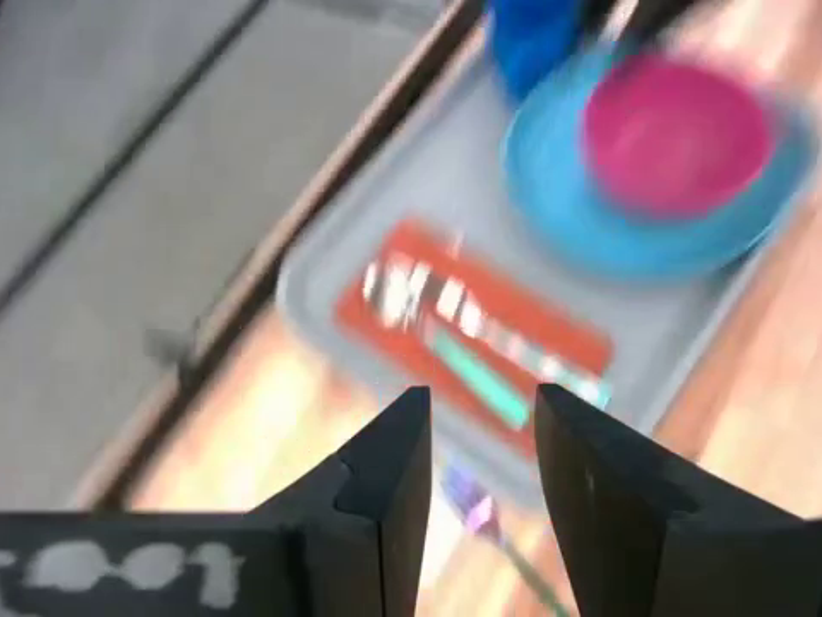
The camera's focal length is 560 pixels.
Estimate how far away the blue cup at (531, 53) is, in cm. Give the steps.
True span ≈ 7.9 cm
Edge pixels: (492, 53), (571, 53)
Apparent span = 571 - 492 = 79 px
Depth = focal length × true span / apparent span = 560 × 7.9 / 79 = 56.0 cm
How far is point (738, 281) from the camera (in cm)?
46.6
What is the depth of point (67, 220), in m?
1.835
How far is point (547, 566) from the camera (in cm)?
41.9
